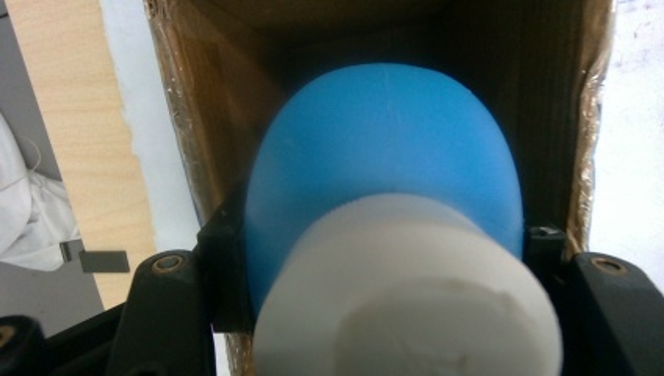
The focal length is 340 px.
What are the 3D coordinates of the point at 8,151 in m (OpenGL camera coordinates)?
(-0.944, 0.109, -0.984)

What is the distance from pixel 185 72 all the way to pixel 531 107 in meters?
0.090

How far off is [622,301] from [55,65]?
0.362m

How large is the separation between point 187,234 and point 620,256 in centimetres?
33.7

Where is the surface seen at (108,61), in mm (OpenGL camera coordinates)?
(-172, 97, -259)

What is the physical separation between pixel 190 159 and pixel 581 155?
3.71 inches

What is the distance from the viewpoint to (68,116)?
27.6 centimetres

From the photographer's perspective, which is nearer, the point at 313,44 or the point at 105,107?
the point at 313,44

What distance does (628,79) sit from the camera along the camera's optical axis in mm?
220

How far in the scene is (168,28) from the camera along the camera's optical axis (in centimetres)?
7.6

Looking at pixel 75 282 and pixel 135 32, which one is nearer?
pixel 135 32

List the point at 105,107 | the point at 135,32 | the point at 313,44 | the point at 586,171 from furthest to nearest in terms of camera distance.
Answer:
1. the point at 105,107
2. the point at 135,32
3. the point at 313,44
4. the point at 586,171

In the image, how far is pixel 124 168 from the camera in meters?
0.281

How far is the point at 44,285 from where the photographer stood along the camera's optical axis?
1129 millimetres

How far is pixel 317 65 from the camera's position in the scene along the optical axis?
23.2 cm

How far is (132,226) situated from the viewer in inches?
11.66

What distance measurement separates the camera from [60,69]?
0.267 meters
